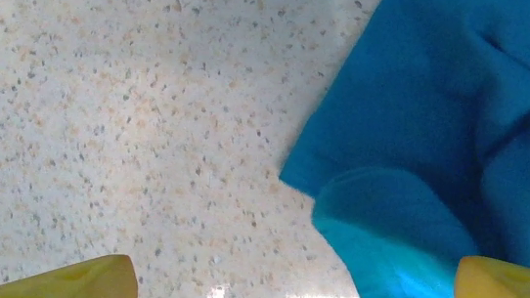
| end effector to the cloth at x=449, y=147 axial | 0.086m |
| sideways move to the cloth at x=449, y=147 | 0.071m to the right |
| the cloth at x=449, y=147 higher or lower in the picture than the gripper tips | higher |
